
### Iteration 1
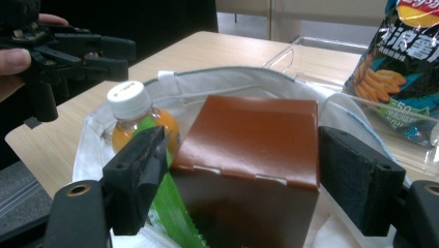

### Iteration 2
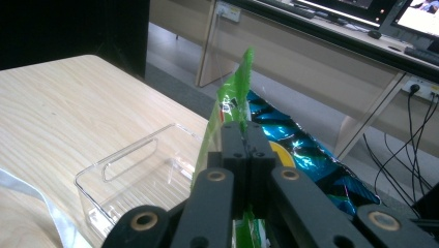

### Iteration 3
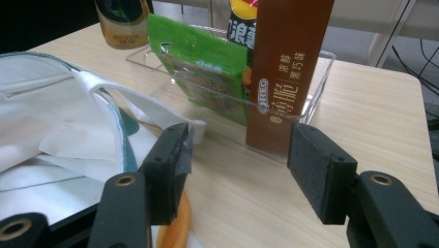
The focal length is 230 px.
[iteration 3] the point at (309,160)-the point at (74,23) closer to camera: The point at (309,160)
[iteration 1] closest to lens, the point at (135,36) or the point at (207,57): The point at (207,57)
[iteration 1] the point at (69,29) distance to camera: 0.268 meters
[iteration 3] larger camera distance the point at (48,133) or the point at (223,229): The point at (48,133)
